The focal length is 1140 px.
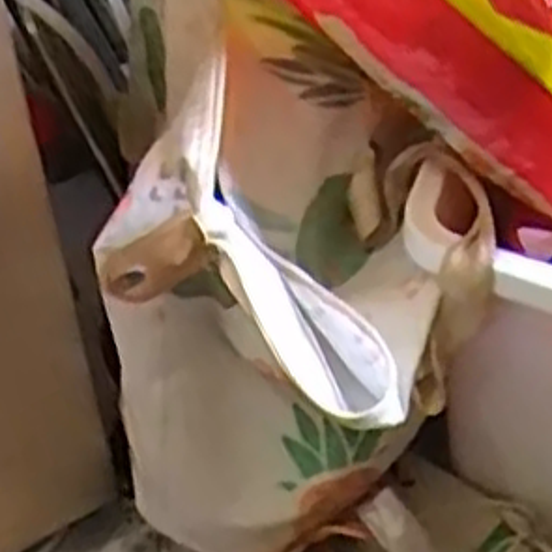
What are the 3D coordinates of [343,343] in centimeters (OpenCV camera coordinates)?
(3.6, 3.6, 61.9)

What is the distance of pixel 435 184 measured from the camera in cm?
68.0

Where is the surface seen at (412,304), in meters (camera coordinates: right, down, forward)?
(0.079, 0.016, 0.658)

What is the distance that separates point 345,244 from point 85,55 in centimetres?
25.9

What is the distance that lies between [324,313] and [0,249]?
0.715 ft

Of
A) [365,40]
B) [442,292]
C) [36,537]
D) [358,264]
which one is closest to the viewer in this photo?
[365,40]

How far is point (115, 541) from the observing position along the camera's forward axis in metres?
0.88

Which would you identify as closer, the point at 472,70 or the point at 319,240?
the point at 472,70

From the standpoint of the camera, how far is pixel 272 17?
707 millimetres

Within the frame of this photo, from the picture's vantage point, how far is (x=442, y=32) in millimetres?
588

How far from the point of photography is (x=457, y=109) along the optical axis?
0.61 metres

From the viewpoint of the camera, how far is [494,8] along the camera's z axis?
57.4 cm

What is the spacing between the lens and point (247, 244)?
58.4cm

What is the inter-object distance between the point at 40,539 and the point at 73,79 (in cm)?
32.7

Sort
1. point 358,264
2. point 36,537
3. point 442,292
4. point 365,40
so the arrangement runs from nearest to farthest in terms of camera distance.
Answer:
point 365,40, point 442,292, point 358,264, point 36,537

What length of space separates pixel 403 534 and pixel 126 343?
21.5 centimetres

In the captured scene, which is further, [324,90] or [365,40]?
[324,90]

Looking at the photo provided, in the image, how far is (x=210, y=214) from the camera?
56.6 cm

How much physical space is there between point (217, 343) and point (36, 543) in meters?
0.25

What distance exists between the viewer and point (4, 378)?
30.27 inches

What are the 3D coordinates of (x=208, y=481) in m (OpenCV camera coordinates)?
(-0.041, 0.126, 0.723)

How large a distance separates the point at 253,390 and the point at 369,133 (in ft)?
0.57

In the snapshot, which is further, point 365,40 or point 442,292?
point 442,292
